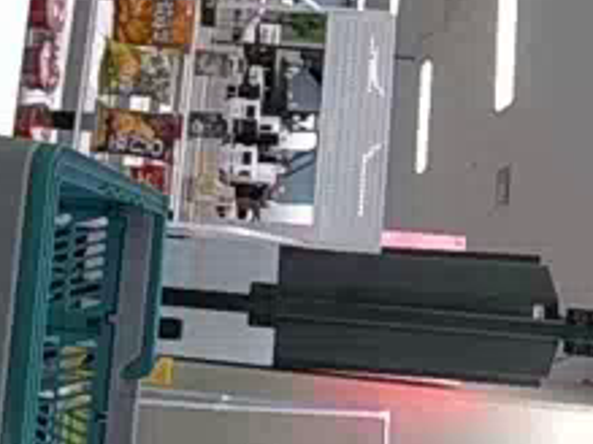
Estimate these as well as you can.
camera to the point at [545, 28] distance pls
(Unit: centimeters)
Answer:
About 389.9 centimeters
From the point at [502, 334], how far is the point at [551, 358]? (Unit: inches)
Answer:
About 6.9 inches
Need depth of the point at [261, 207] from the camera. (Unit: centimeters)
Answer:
About 507.0 centimeters
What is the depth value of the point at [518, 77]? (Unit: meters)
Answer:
About 4.194 meters
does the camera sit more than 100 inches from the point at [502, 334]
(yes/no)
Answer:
No
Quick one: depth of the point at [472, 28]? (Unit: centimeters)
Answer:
About 513.3 centimeters
